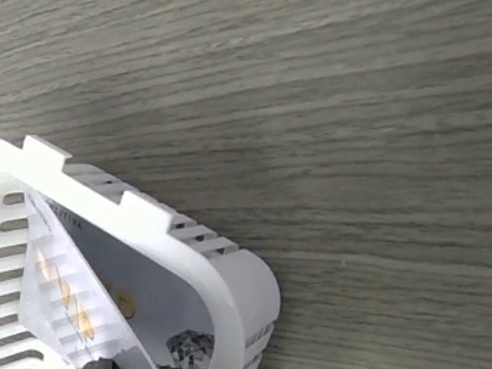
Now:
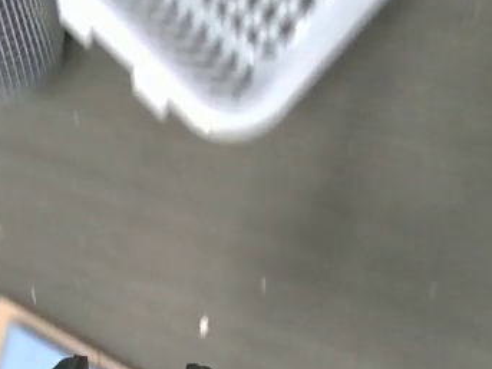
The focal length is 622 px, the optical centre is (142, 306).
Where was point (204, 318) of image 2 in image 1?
out of view
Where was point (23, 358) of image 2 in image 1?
out of view
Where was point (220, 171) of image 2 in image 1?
out of view
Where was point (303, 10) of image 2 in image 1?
out of view
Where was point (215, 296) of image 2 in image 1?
out of view
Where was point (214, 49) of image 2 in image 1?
out of view
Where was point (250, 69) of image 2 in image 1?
out of view
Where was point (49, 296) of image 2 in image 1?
out of view
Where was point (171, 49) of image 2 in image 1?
out of view
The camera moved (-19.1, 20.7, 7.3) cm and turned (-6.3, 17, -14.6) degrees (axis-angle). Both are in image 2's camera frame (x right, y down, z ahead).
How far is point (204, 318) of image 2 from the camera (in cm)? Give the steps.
Same point in image 1: out of view, so can't triangulate
Depth ≈ 23.9 cm
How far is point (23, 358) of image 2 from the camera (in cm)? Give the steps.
Same point in image 1: out of view, so can't triangulate
Depth ≈ 27.9 cm
